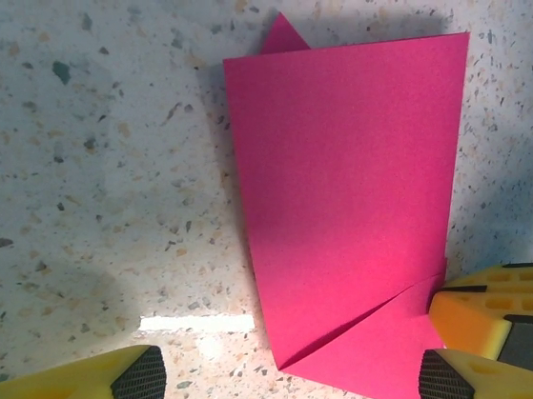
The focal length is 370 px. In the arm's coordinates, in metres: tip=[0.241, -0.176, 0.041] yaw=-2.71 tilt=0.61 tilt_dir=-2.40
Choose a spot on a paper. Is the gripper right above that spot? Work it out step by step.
Paper: pixel (344, 190)
Where the gripper would land: (235, 309)
Error right in the image ≈ 0.040 m
Error up in the image ≈ 0.035 m
Image right, in the arm's axes = (cos(yaw), sin(yaw)) = (cos(-2.71), sin(-2.71)) = (-0.908, -0.418)
Image up, in the arm's axes = (-sin(yaw), cos(yaw)) = (0.418, -0.908)
Move = error right × image right + error up × image up = 0.040 × (-0.908, -0.418) + 0.035 × (0.418, -0.908) = (-0.022, -0.049) m
New position = tip + move = (0.241, -0.176) + (-0.022, -0.049) = (0.219, -0.225) m
Distance to move = √((-0.022)² + (-0.049)²) = 0.054 m
Lined up (within 0.02 m)? 0.054 ≥ 0.02, so no
